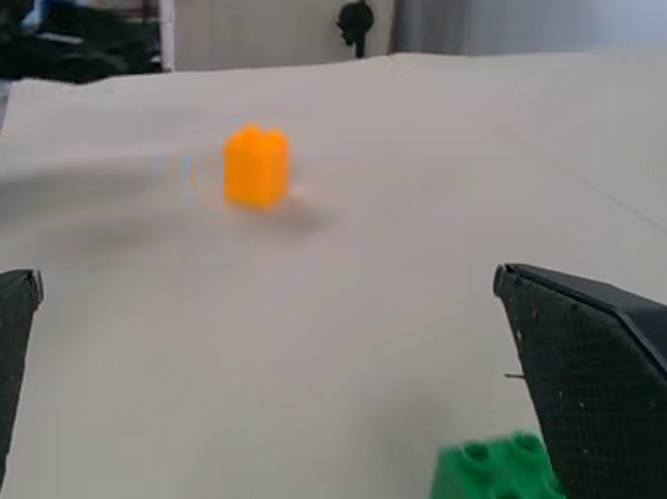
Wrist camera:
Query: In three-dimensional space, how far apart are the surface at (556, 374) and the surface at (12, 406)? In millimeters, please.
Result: 72
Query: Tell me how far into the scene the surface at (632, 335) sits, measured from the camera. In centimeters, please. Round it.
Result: 8
